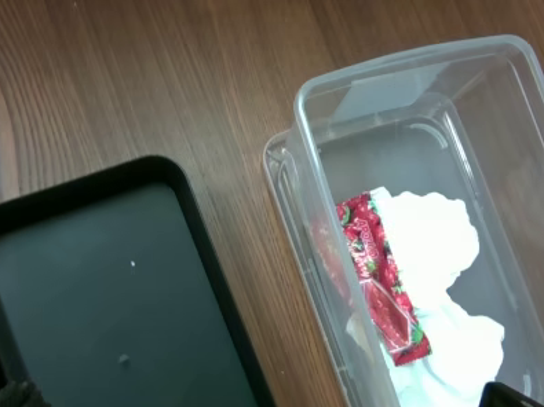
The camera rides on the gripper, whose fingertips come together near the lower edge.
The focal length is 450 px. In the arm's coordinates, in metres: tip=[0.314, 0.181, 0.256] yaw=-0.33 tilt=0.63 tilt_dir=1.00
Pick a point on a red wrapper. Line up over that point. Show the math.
Red wrapper: pixel (390, 307)
Where the gripper would land: (204, 340)
Error right in the image ≈ 0.140 m
Error up in the image ≈ 0.028 m
Image right, in the arm's axes = (cos(yaw), sin(yaw)) = (cos(-0.33), sin(-0.33)) = (0.946, -0.324)
Image up, in the arm's axes = (-sin(yaw), cos(yaw)) = (0.324, 0.946)
Move = error right × image right + error up × image up = 0.140 × (0.946, -0.324) + 0.028 × (0.324, 0.946) = (0.142, -0.019) m
New position = tip + move = (0.314, 0.181) + (0.142, -0.019) = (0.456, 0.162) m
Distance to move = √(0.142² + (-0.019)²) = 0.143 m
Already lined up (within 0.02 m)? 0.143 ≥ 0.02, so no
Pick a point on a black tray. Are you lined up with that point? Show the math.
Black tray: pixel (87, 307)
Where the gripper would land: (204, 340)
Error right in the image ≈ -0.092 m
Error up in the image ≈ 0.025 m
Image right, in the arm's axes = (cos(yaw), sin(yaw)) = (cos(-0.33), sin(-0.33)) = (0.946, -0.324)
Image up, in the arm's axes = (-sin(yaw), cos(yaw)) = (0.324, 0.946)
Move = error right × image right + error up × image up = -0.092 × (0.946, -0.324) + 0.025 × (0.324, 0.946) = (-0.079, 0.053) m
New position = tip + move = (0.314, 0.181) + (-0.079, 0.053) = (0.235, 0.234) m
Distance to move = √((-0.079)² + 0.053²) = 0.095 m
Lined up (within 0.02 m)? 0.095 ≥ 0.02, so no
